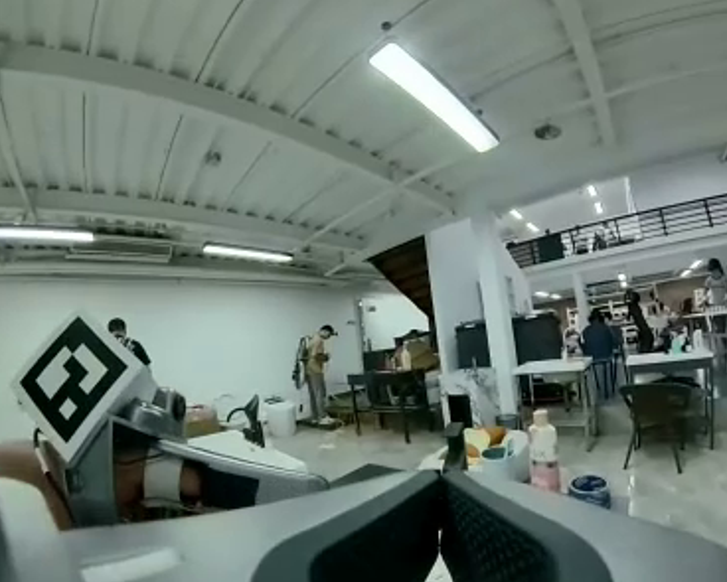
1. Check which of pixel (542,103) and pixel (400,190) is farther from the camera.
pixel (400,190)
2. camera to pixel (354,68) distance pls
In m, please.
approximately 1.78 m
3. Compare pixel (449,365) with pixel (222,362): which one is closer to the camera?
pixel (449,365)
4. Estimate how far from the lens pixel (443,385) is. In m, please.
approximately 2.84 m
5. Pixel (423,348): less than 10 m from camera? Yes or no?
yes
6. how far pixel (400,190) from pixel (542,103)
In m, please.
approximately 1.55 m
